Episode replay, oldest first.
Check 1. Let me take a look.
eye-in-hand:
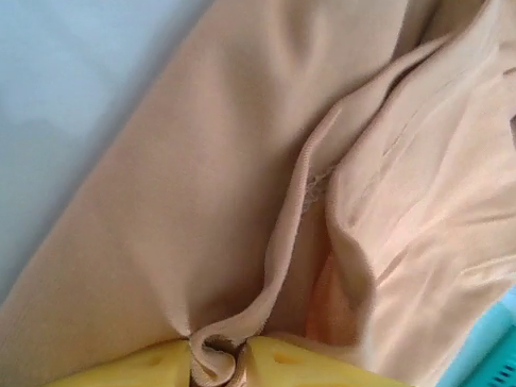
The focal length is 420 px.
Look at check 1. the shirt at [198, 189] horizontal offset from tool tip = left by 4 mm
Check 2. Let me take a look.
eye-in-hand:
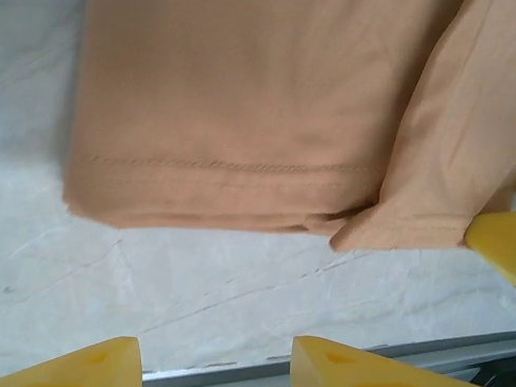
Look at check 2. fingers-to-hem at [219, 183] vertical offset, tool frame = up by 15 mm
